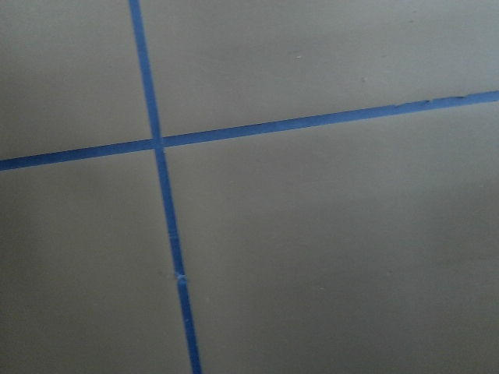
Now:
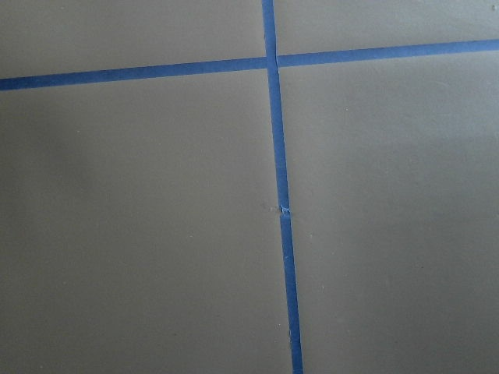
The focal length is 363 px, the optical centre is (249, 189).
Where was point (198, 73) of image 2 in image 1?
[91, 157]
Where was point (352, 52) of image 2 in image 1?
[231, 130]
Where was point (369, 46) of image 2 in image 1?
[248, 123]
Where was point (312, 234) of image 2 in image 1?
[207, 298]
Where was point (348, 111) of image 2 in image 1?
[232, 183]
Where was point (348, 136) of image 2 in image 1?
[235, 206]
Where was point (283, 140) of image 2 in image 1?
[174, 213]
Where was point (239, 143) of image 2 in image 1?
[133, 218]
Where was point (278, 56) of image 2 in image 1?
[163, 137]
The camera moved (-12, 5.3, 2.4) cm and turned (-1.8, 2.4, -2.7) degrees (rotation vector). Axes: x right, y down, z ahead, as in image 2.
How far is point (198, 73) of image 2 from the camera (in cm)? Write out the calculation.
In image 1: (91, 157)
Lens distortion: small
With the camera's turn undone = (91, 157) rotated by (1.8, -2.4, 2.7) degrees = (74, 137)
Disparity in x = 74 - 198 = -124 px
Pixels from centre = 74 - 249 = -175 px
Depth = (focal length * move right - pixels from centre * move ahead) / disparity = (363 * (-12) - (-175) * 2.4) / (-124) = (-4356 - (-420)) / (-124) = -3936 / (-124) = 31.7 cm
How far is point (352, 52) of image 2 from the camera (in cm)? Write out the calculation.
In image 1: (231, 130)
Lens distortion: small
With the camera's turn undone = (231, 130) rotated by (1.8, -2.4, 2.7) degrees = (219, 117)
Disparity in x = 219 - 352 = -133 px
Pixels from centre = 219 - 249 = -30 px
Depth = (focal length * move right - pixels from centre * move ahead) / disparity = (363 * (-12) - (-30) * 2.4) / (-133) = (-4356 - (-72)) / (-133) = -4284 / (-133) = 32.2 cm
